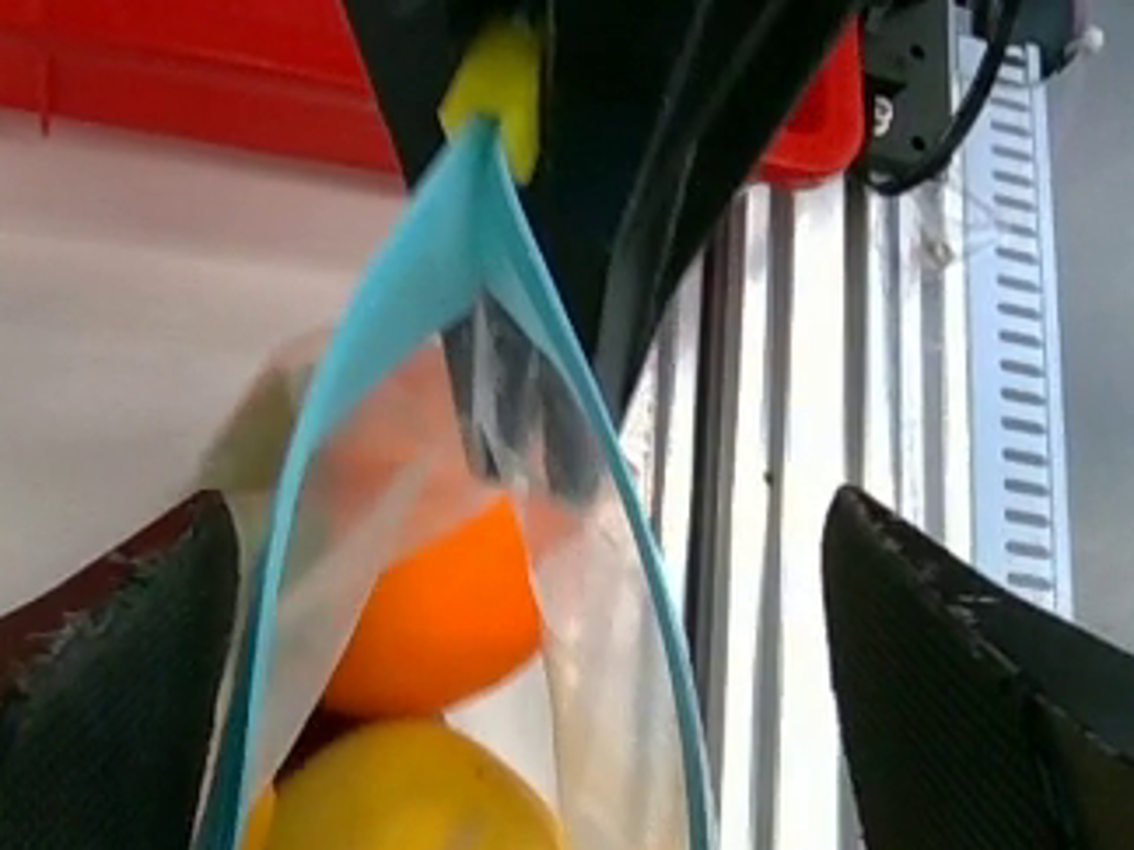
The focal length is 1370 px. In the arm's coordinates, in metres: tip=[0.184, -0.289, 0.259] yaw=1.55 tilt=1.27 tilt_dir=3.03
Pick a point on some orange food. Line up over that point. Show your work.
Orange food: pixel (446, 627)
Going straight down, the gripper lands at: (335, 692)
Offset right in the picture: about 0.019 m
Offset up in the picture: about 0.011 m
Picture right, in the arm's axes = (cos(yaw), sin(yaw)) = (cos(1.55), sin(1.55)) = (0.021, 1.000)
Picture up, in the arm's axes = (-sin(yaw), cos(yaw)) = (-1.000, 0.021)
Move = offset right * picture right + offset up * picture up = 0.019 * (0.021, 1.000) + 0.011 * (-1.000, 0.021) = (-0.011, 0.019) m
Target = tip + move = (0.184, -0.289) + (-0.011, 0.019) = (0.173, -0.270) m
Length of the move = sqrt((-0.011)^2 + 0.019^2) = 0.022 m
Lined up to begin with (within 0.02 m)? 0.022 >= 0.02, so no
